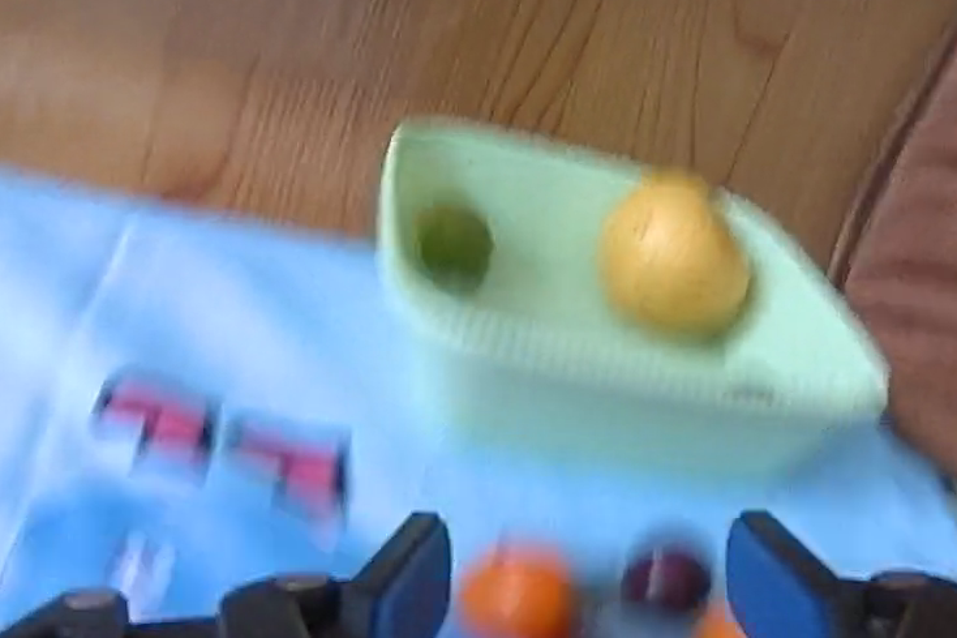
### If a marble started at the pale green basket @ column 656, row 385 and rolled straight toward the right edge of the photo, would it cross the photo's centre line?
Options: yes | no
no

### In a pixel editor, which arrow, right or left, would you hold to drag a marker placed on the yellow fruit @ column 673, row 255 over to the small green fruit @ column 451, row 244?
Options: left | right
left

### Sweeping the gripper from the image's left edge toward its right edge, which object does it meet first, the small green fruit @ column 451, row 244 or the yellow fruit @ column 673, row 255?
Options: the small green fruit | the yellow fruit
the small green fruit

